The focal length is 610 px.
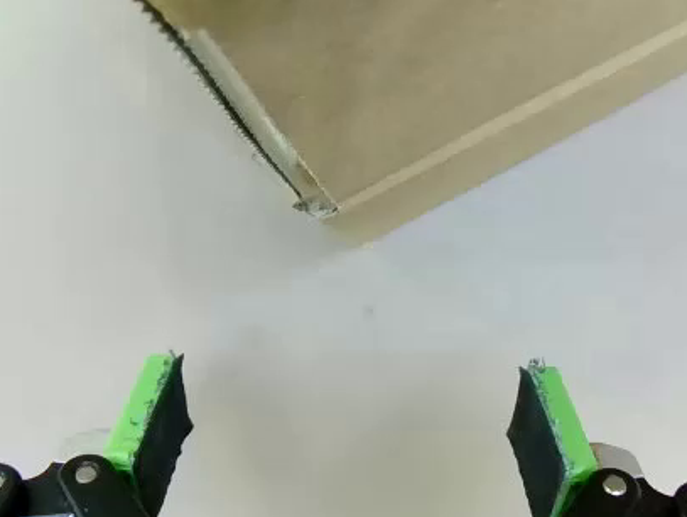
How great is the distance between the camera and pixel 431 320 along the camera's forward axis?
24.0 cm

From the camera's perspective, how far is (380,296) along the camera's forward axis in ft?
0.79

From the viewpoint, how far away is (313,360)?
244 millimetres

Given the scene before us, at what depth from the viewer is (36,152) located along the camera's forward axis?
26.2 cm

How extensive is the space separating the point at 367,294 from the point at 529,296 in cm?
6.5

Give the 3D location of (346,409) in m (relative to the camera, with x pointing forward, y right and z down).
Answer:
(0.241, 0.002, 0.061)

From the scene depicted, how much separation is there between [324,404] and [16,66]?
0.22 m

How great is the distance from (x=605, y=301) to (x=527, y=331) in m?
0.04

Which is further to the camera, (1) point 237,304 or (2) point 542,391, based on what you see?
(1) point 237,304

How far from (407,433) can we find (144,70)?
19.4 cm

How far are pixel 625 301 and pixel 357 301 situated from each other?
110mm

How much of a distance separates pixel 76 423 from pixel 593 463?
22.7cm

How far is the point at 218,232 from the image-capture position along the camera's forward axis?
25.0 cm

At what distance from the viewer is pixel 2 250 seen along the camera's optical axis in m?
0.26

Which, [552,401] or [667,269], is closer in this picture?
[552,401]

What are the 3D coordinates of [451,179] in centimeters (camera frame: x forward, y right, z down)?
(21.5, 3.9, -2.8)

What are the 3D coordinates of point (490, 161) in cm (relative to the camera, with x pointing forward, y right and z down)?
(21.7, 5.4, -3.5)

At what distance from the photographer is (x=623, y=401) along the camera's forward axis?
0.23m

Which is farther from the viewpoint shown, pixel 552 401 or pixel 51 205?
pixel 51 205

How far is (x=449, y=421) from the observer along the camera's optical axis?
23.7 cm

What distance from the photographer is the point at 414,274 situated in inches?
9.49
